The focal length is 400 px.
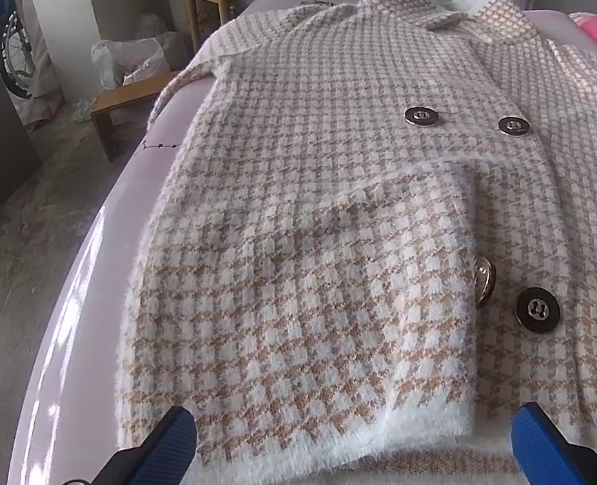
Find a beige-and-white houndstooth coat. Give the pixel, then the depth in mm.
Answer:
[352,199], 236 mm

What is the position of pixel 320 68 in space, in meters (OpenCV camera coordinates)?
(0.016, -0.171, 0.360)

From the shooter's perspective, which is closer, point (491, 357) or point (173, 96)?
point (491, 357)

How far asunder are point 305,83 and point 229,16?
3.007ft

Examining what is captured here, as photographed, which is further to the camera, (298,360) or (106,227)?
(106,227)

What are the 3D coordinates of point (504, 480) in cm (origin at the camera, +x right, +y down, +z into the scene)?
(9.5, 11.1, 14.3)

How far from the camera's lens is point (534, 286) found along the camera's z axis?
0.195 m

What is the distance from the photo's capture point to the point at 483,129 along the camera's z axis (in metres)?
0.286

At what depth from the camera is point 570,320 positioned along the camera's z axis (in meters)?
0.180

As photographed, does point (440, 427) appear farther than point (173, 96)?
No

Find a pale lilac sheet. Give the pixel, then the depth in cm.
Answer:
(93, 276), 25.0 cm

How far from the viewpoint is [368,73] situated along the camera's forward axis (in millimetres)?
350

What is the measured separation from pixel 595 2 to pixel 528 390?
2.245 m

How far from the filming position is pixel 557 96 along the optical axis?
35.4 centimetres

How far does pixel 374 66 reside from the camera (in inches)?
14.30

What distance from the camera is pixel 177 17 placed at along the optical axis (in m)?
1.533

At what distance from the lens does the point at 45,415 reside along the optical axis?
19.7 cm

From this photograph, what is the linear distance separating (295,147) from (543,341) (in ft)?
0.680

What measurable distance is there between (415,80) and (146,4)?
1643 millimetres
